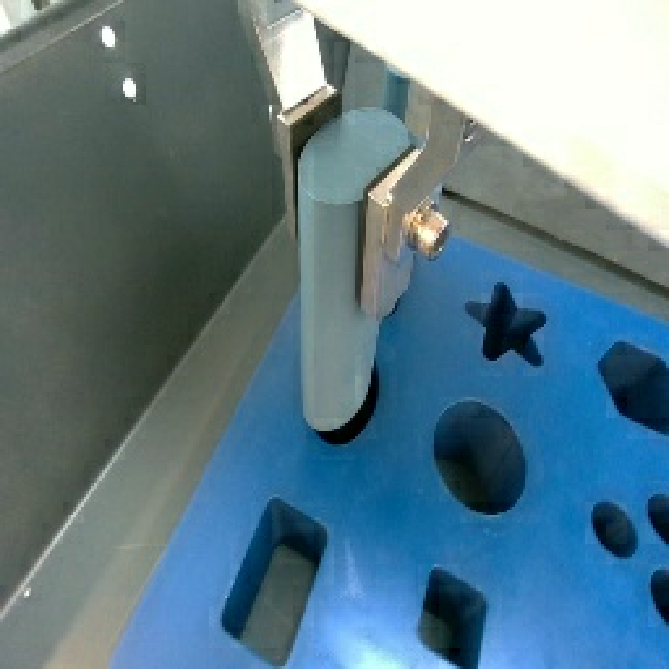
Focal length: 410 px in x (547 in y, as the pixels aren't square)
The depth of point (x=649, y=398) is 22.6 cm.
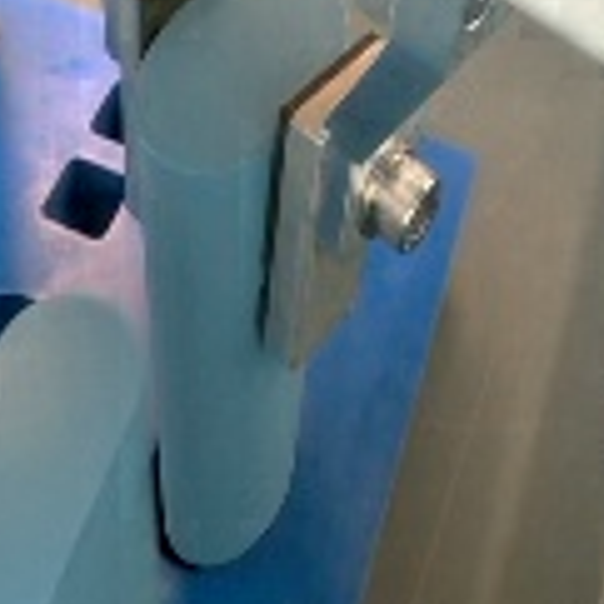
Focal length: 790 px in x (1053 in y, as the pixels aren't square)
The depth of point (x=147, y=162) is 12.1 cm.
